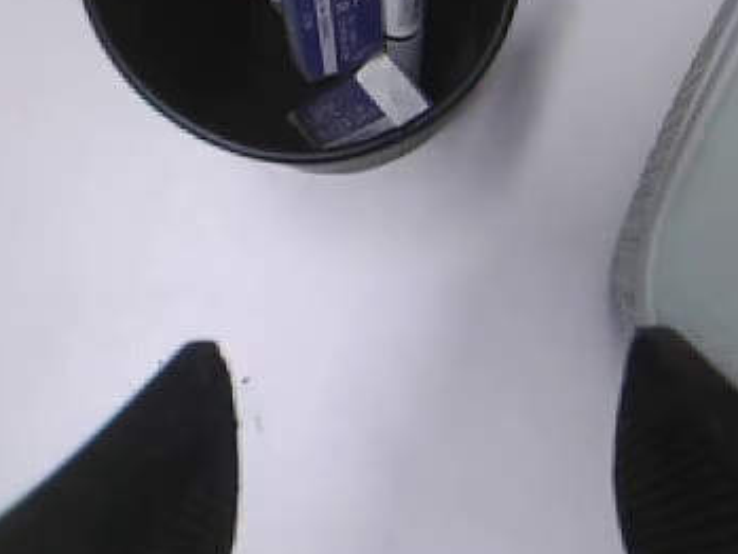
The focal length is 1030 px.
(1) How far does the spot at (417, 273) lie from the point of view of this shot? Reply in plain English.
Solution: In this image, the depth of the spot at (417, 273) is roughly 0.287 m.
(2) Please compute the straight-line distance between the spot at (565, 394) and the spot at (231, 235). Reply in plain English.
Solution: distance from the spot at (565, 394) to the spot at (231, 235) is roughly 0.102 m
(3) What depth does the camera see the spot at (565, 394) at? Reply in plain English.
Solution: From where the picture was taken, the spot at (565, 394) is about 0.289 m away.
